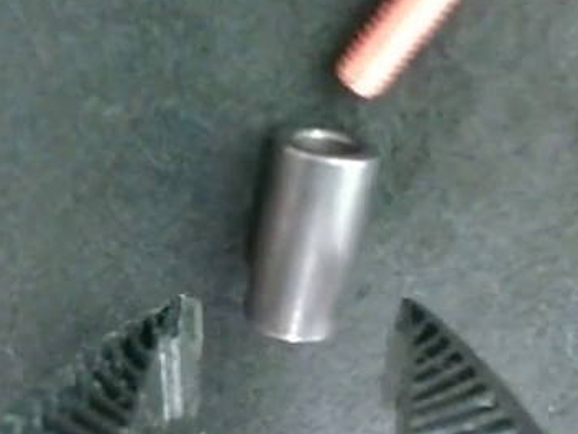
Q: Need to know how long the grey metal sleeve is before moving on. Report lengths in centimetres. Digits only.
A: 3.8
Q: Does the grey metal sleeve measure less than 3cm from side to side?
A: Yes.
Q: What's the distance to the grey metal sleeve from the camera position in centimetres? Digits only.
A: 12.4
